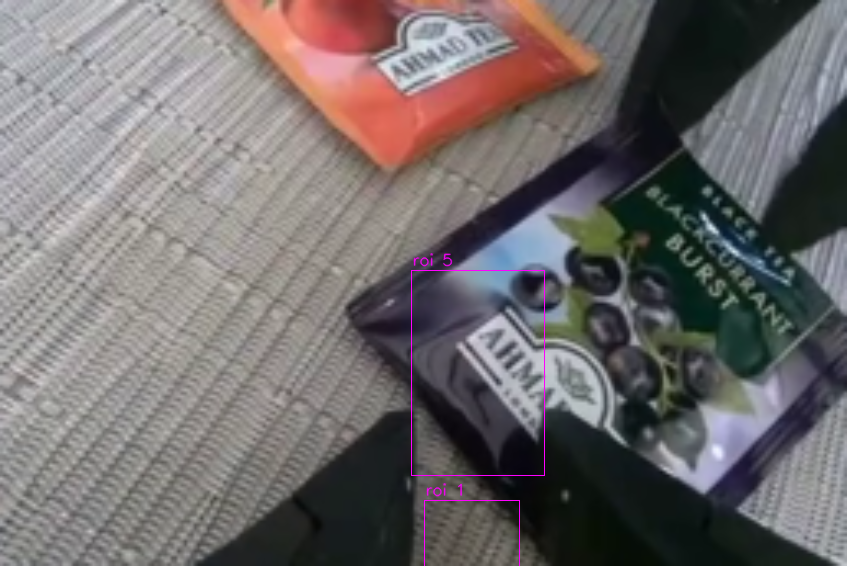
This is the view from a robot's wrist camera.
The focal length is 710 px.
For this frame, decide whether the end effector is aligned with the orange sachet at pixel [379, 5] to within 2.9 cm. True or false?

false

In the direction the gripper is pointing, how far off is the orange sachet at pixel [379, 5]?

About 7.4 cm along the axis.

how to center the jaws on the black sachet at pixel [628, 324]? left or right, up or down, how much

It needs 3.1 cm right and 1.0 cm up.

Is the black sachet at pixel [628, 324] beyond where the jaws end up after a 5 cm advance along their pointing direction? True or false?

false

